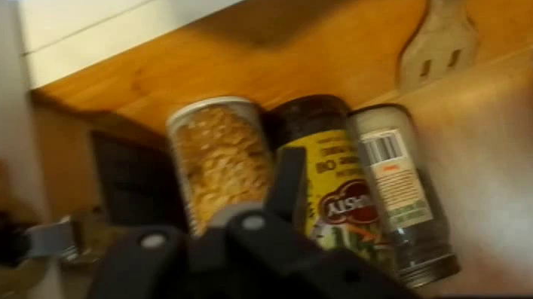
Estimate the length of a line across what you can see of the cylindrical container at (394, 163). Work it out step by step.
Real span: about 13.7 cm
Opposite edges: (376, 105), (433, 280)
Span in the image = sqrt((433 - 376)^2 + (280 - 105)^2) = 184 px
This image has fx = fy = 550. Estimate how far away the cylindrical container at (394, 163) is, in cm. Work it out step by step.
Depth = focal length * real span / span in the image = 550 * 13.7 / 184 = 41.0 cm
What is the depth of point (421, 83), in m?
0.404
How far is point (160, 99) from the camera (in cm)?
30.5
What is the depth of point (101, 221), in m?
0.272
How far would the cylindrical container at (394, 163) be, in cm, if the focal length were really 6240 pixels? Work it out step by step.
Depth = focal length * real span / span in the image = 6240 * 13.7 / 184 = 464.6 cm
